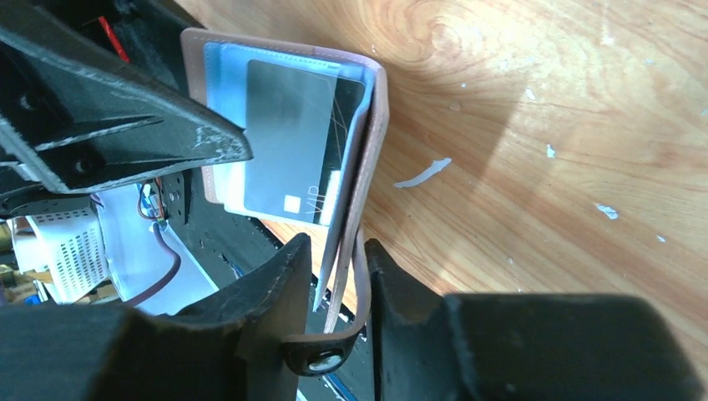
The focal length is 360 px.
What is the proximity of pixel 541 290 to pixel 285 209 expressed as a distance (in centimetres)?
13.0

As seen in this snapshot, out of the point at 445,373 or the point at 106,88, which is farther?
the point at 106,88

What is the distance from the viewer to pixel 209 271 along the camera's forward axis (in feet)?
1.21

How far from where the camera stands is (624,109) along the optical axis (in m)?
0.11

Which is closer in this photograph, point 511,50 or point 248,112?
point 511,50

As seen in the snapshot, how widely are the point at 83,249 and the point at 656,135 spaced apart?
0.89 metres

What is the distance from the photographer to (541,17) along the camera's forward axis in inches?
4.50

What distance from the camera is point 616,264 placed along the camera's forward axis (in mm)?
119

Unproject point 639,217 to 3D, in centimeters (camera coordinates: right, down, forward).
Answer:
(9.1, 0.6, 11.1)

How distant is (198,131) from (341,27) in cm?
8.4

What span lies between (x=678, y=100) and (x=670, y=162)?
1.7 centimetres

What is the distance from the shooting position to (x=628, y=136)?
0.353 ft

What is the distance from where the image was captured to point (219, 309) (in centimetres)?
7.5

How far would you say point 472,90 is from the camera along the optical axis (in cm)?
13.6

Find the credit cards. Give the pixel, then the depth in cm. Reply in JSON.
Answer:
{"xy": [292, 142], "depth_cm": 17.5}

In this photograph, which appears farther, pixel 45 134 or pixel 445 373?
pixel 45 134

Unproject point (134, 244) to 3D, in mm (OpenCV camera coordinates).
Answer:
(-355, 75, 583)

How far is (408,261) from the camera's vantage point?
0.601ft
